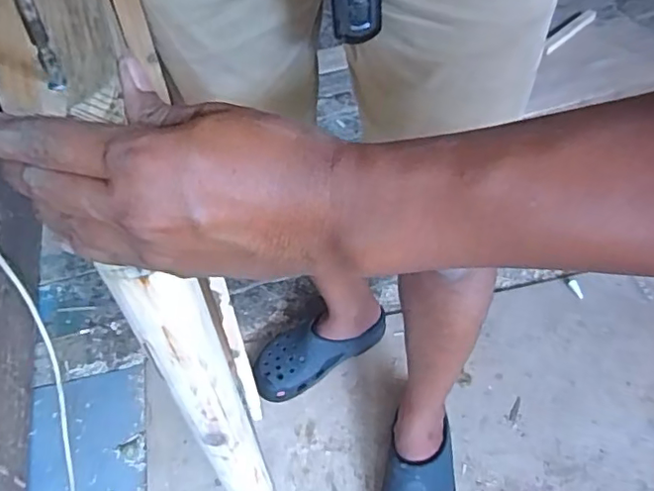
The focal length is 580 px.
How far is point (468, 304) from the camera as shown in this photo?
1.917 ft

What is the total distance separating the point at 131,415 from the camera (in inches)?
37.09

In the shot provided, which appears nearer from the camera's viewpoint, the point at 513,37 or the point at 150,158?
the point at 150,158

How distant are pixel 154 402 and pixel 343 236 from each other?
81.6 centimetres

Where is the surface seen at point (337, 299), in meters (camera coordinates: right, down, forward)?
(0.019, 0.090, 0.916)

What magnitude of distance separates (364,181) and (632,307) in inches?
38.53

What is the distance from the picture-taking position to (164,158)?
223 mm

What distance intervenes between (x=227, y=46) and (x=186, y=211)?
1.085ft

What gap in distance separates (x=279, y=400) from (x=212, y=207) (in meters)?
0.752

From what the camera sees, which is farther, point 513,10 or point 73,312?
point 73,312

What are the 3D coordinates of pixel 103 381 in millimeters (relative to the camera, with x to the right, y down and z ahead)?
(-387, 240, 992)

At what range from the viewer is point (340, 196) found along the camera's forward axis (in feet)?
0.752

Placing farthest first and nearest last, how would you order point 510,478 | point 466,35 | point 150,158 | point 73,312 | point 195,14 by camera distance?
point 73,312 > point 510,478 > point 195,14 > point 466,35 > point 150,158

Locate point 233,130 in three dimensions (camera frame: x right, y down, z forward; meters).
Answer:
(-0.036, -0.043, 0.234)

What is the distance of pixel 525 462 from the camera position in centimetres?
83.9

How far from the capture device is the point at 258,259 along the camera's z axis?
9.88 inches

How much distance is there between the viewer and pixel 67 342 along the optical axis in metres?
1.051

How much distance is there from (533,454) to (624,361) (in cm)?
25.1

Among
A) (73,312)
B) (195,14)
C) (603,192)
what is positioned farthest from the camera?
(73,312)

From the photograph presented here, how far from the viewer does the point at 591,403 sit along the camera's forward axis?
2.961 feet

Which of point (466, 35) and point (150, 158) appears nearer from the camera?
point (150, 158)

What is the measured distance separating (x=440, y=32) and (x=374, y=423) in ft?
2.135

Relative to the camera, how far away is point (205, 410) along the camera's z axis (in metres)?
0.439
